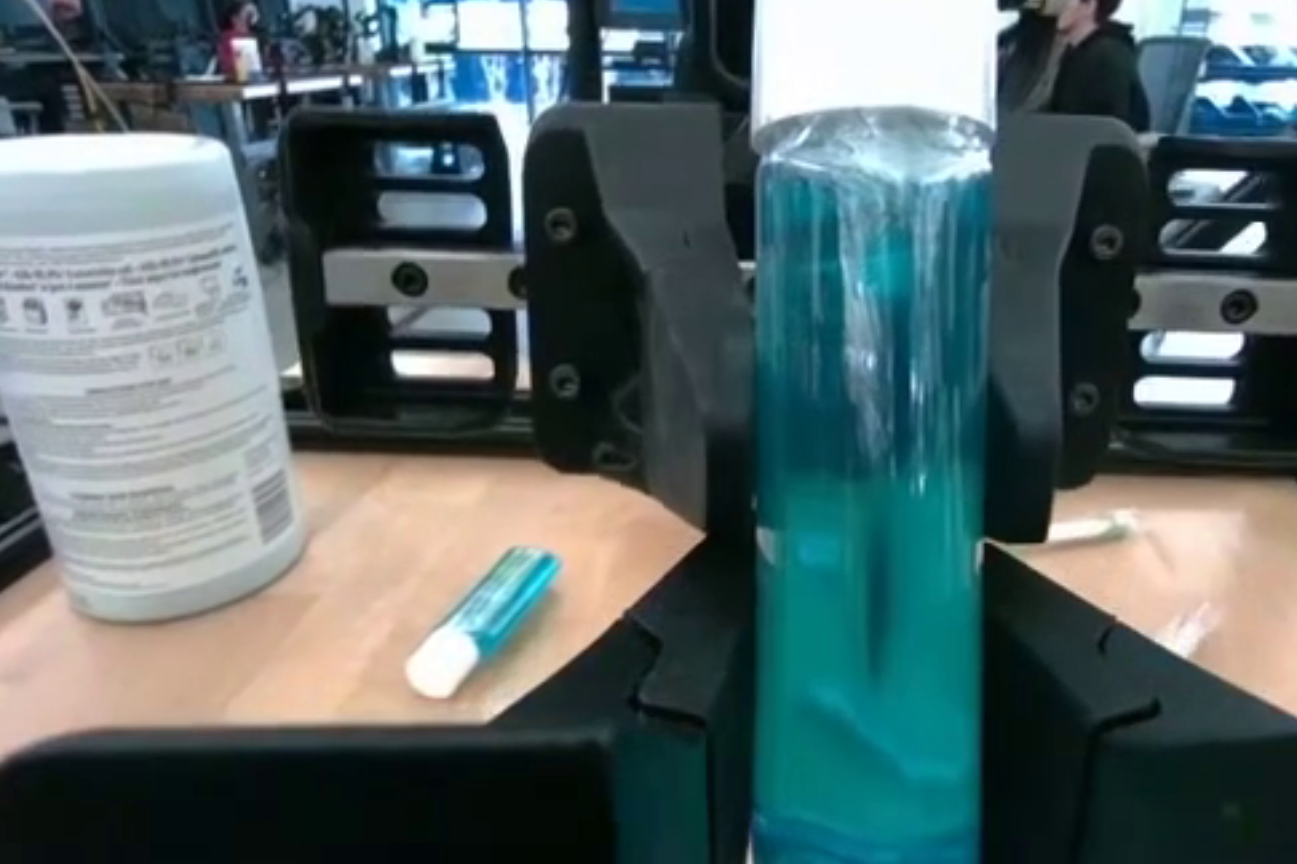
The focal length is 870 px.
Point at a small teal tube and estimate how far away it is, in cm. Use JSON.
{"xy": [485, 621], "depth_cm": 37.8}
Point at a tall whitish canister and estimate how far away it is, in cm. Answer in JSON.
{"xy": [92, 220], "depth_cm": 33.7}
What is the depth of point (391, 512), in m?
0.497
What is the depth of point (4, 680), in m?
0.364
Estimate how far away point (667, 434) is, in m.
0.091
